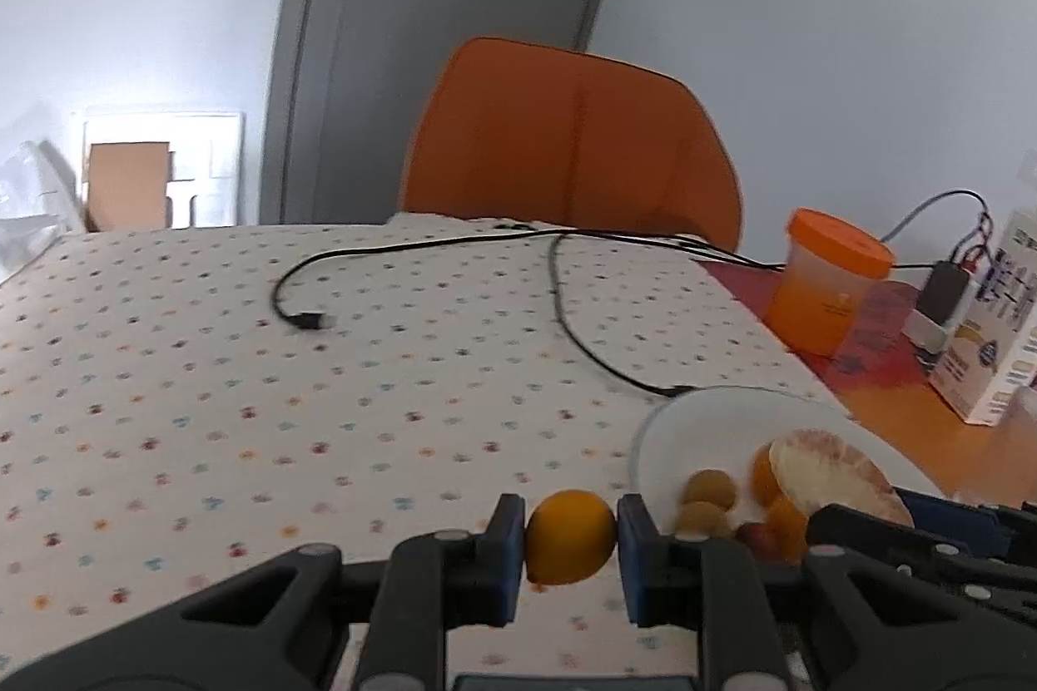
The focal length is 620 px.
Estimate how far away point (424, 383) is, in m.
0.34
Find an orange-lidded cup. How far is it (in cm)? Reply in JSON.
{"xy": [833, 266], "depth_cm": 48.0}
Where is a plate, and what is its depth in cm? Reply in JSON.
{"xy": [722, 424], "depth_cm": 33.8}
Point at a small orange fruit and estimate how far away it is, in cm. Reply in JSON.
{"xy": [570, 529], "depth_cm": 13.3}
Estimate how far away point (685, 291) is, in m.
0.55
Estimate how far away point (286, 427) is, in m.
0.28
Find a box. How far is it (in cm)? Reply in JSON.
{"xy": [999, 345], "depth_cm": 46.3}
